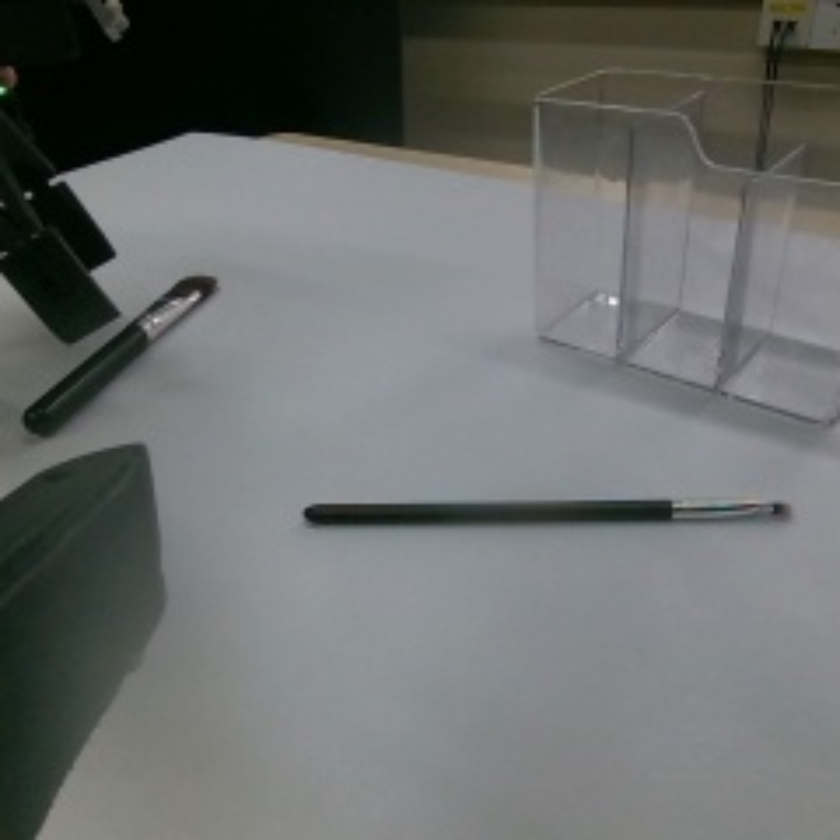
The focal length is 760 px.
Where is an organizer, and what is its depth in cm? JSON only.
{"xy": [729, 187], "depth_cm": 24.4}
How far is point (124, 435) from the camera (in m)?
0.289
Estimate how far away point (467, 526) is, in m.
0.236
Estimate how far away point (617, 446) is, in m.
0.265
